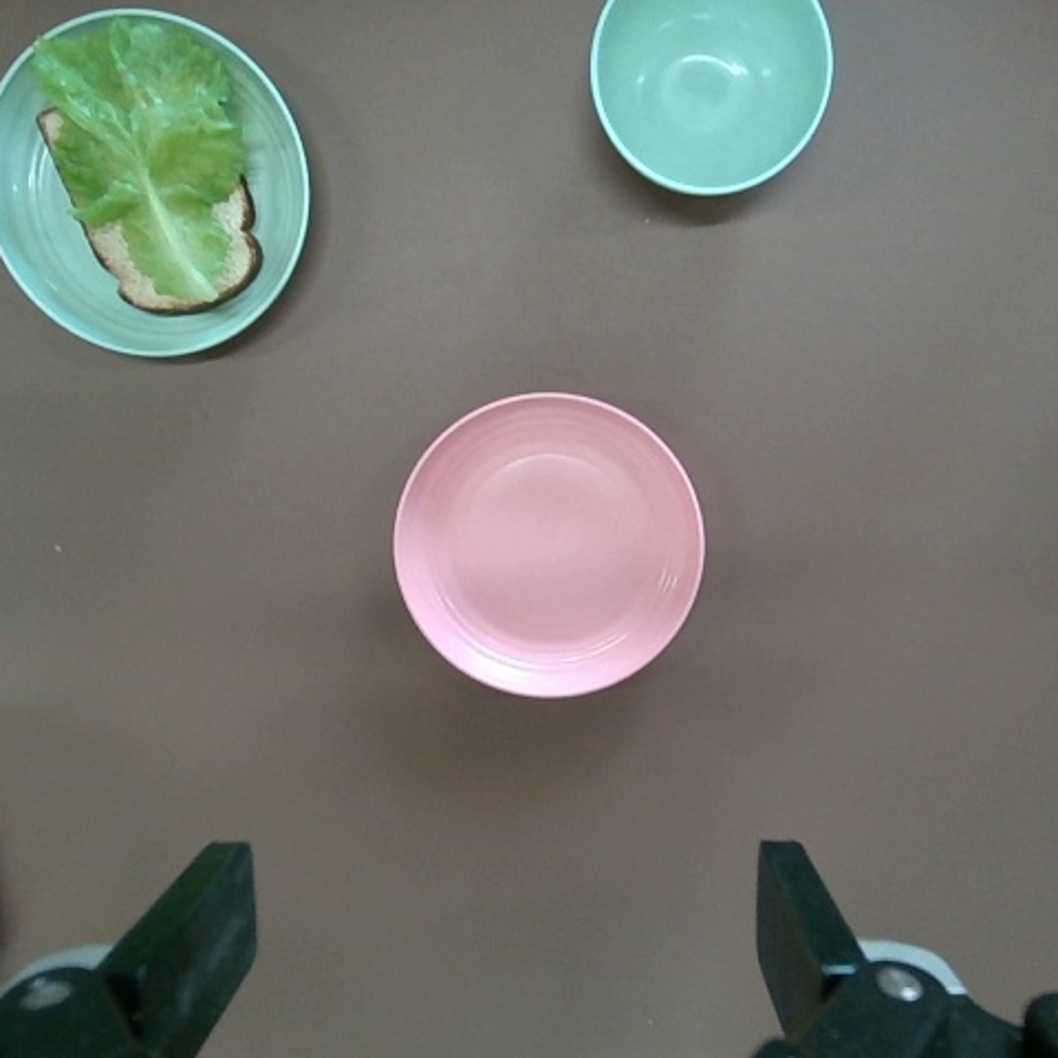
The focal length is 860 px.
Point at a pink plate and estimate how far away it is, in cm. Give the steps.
Location: (547, 530)
Edge pixels: (395, 545), (704, 545)
Span in the image = 704 - 395 = 309 px
Real span ≈ 19.8 cm
Depth = focal length × real span / span in the image = 860 × 19.8 / 309 = 55.1 cm
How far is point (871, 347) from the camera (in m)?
0.55
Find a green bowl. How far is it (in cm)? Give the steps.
Location: (710, 89)
Edge pixels: (594, 98), (827, 98)
Span in the image = 827 - 594 = 233 px
Real span ≈ 13.1 cm
Depth = focal length × real span / span in the image = 860 × 13.1 / 233 = 48.4 cm
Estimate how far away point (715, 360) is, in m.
0.55
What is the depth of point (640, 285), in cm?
54.2
